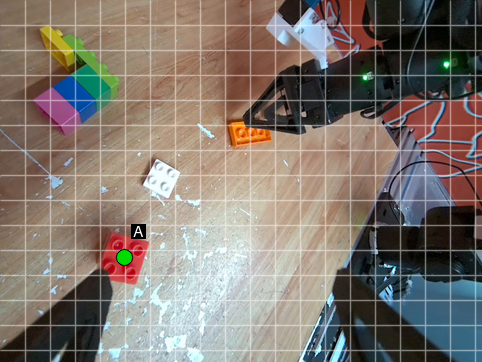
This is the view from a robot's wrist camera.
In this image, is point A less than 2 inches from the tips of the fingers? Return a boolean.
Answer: False
